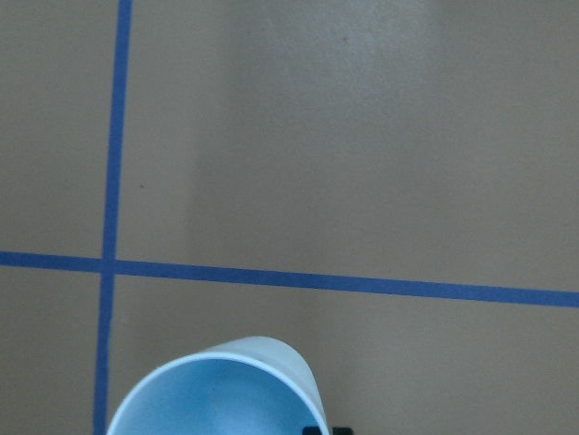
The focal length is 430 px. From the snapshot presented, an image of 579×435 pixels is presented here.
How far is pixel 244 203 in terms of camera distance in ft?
0.979

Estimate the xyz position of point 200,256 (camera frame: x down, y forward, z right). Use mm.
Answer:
(27, 300, -61)

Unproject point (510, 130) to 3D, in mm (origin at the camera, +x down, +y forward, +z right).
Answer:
(-58, 288, 147)

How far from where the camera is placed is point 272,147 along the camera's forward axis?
298mm

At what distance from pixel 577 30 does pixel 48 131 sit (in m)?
0.370

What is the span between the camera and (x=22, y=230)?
30.9 cm

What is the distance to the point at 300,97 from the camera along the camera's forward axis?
0.297 m

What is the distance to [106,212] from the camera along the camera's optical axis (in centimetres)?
30.5

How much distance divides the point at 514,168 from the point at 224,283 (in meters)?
0.211

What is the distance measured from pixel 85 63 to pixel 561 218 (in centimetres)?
34.4

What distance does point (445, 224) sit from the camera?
290 millimetres

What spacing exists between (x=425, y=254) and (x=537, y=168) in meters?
0.093

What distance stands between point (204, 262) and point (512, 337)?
8.40 inches

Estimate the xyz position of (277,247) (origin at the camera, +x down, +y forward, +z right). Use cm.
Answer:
(2.0, 29.7, -0.8)

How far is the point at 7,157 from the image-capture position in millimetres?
310

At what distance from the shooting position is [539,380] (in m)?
0.286

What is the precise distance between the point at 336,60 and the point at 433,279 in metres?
0.163

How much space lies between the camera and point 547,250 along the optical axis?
0.938 ft
